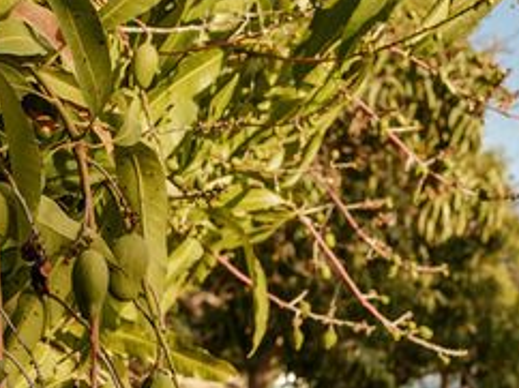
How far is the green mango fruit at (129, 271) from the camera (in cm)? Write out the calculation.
Edges: (130, 232), (127, 302)
Actual span ≈ 4.9 cm
Apparent span = √((130 - 127)² + (302 - 232)²) = 70 px
Focal length ≈ 1010 px
Distance from the camera = focal length · actual span / apparent span = 1010 · 4.9 / 70 = 70.7 cm
